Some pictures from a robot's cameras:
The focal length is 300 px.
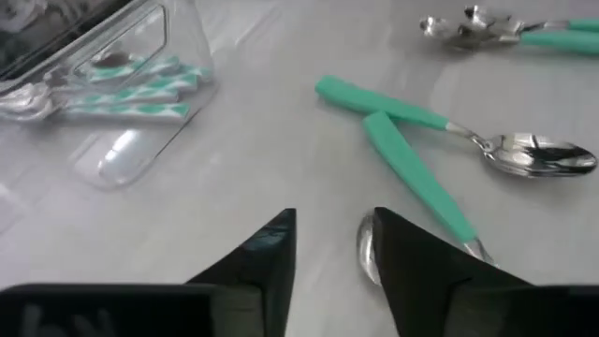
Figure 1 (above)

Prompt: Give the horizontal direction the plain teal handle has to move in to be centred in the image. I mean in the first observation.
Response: left

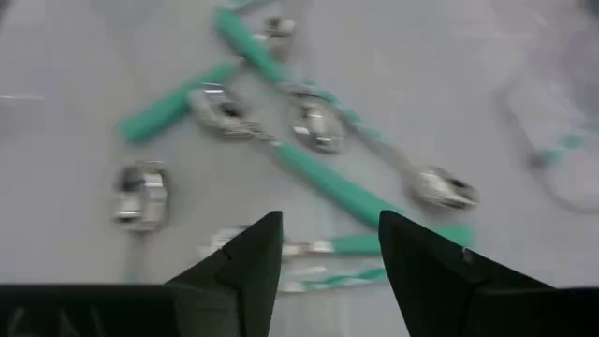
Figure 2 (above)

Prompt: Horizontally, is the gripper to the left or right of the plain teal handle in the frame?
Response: right

